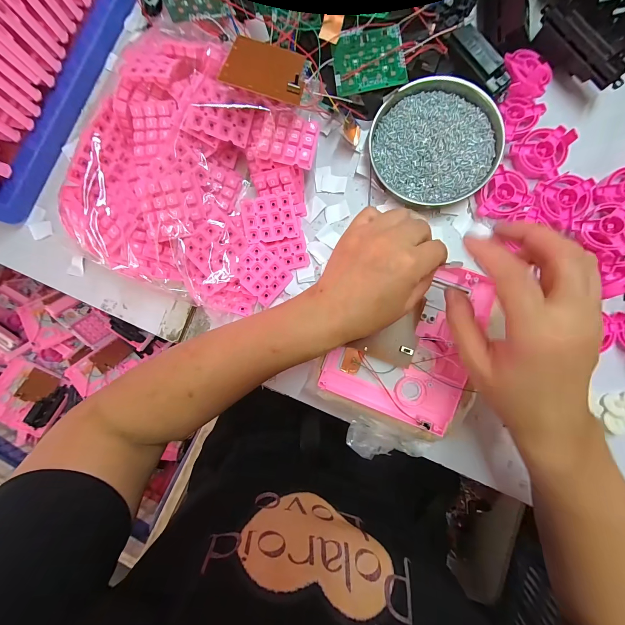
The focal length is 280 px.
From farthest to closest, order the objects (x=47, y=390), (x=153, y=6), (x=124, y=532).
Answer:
1. (x=47, y=390)
2. (x=153, y=6)
3. (x=124, y=532)

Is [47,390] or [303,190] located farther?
[47,390]

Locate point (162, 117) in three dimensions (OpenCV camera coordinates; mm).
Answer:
(-155, -202, 293)

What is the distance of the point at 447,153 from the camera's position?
0.311 m

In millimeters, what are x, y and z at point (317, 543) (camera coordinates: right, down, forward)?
(3, 155, 191)

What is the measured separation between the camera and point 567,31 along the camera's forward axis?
288 mm

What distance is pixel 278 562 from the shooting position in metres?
0.173

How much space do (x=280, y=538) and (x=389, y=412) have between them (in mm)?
149

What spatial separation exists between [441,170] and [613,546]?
34.3 cm

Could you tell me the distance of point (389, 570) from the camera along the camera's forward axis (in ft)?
0.619

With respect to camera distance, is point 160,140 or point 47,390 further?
point 47,390

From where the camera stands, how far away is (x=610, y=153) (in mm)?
306

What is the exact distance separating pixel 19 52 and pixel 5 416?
75.6cm

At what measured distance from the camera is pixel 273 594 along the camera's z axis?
15.9 cm

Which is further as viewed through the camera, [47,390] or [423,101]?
[47,390]

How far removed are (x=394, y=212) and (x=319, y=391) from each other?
0.188 m

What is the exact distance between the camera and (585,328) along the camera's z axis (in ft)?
0.546

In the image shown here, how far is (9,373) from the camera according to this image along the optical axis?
0.684m

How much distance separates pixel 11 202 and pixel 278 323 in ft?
1.328

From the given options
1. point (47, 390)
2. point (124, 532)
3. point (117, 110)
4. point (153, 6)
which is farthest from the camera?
point (47, 390)

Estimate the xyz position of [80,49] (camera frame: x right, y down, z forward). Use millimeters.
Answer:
(-293, -332, 358)

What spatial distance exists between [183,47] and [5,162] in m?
0.265

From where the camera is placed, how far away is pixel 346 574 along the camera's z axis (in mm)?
180
